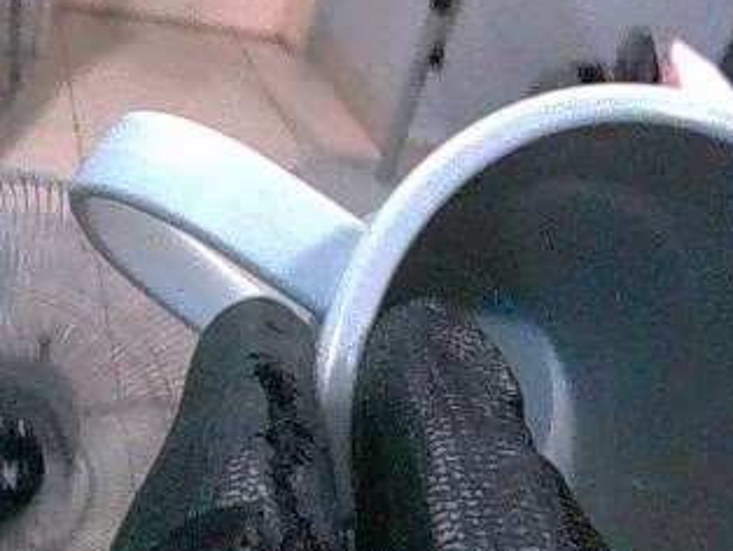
measured depth of the mug @ (x=680, y=393) = 13 centimeters
range to point (x=535, y=503) = 7 centimeters
less depth (point (x=640, y=498) vs point (x=330, y=325)) = point (x=330, y=325)
point (x=295, y=540) depth value = 6 centimeters
line length the mug @ (x=680, y=393) to point (x=547, y=468) = 7 centimeters
point (x=220, y=386) depth estimate = 8 centimeters
measured depth of point (x=528, y=468) = 7 centimeters
point (x=547, y=468) range from camera = 7 centimeters
